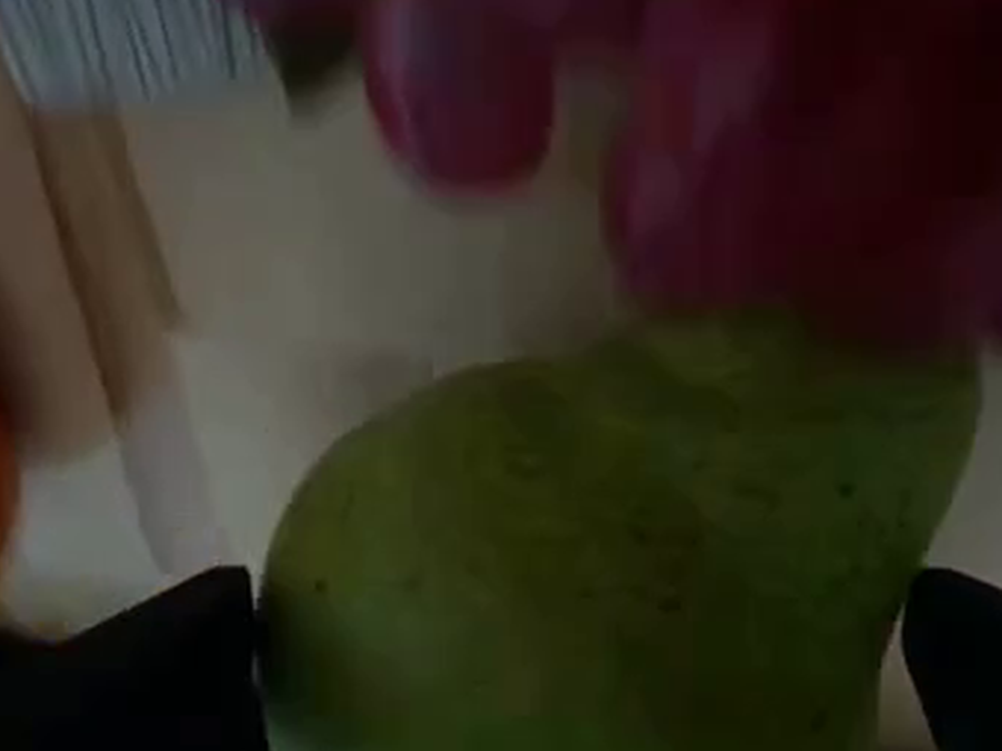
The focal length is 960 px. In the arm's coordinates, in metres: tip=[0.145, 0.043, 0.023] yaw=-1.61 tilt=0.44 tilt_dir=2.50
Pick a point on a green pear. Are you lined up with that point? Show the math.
Green pear: at (593, 655)
Spot straight below the gripper: (599, 620)
Error right in the picture ~ 0.002 m
Error up in the picture ~ 0.016 m (as if seen from straight overhead; perspective puts the point's pixel below the landing spot)
Picture right, in the arm's axes = (cos(yaw), sin(yaw)) = (cos(-1.61), sin(-1.61)) = (-0.039, -0.999)
Picture up, in the arm's axes = (-sin(yaw), cos(yaw)) = (0.999, -0.039)
Move = error right * picture right + error up * picture up = 0.002 * (-0.039, -0.999) + 0.016 * (0.999, -0.039) = (0.016, -0.003) m
Goal = tip + move = (0.145, 0.043) + (0.016, -0.003) = (0.161, 0.040) m
Distance to move = sqrt(0.016**2 + (-0.003)**2) = 0.016 m
Lined up (within 0.02 m)? 0.016 < 0.02, so yes
